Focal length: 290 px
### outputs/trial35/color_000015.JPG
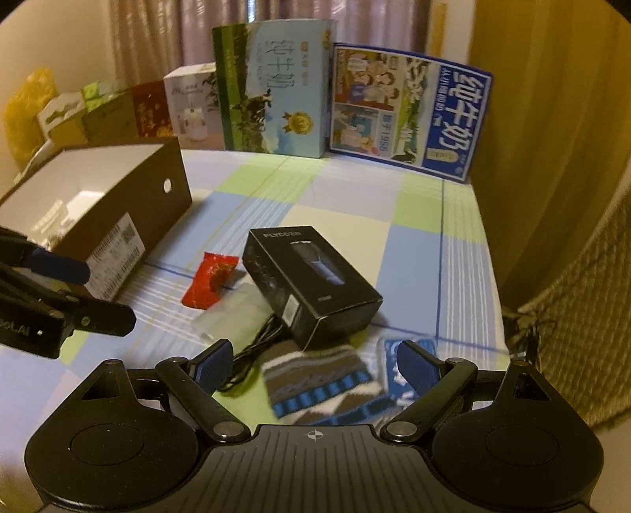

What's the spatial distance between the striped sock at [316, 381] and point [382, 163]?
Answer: 17.7 in.
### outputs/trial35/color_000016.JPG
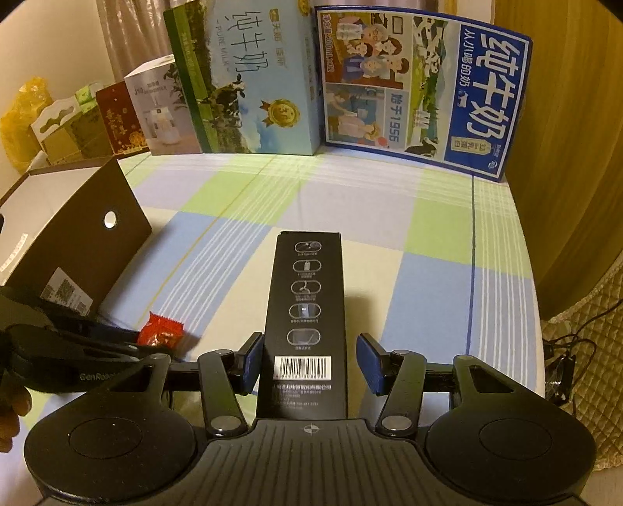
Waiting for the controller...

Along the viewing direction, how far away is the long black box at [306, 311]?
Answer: 5.6 in.
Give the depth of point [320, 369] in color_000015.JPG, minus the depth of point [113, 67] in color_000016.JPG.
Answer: -37.6 in.
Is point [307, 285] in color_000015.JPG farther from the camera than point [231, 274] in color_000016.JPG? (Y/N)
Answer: N.
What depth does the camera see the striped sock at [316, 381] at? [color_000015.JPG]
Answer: 8.9 in.
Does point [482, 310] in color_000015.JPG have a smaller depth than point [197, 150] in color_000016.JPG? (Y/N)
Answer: Y.
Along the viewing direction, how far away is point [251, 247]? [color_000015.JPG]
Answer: 11.5 in.
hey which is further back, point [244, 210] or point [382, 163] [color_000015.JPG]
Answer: Point [382, 163].
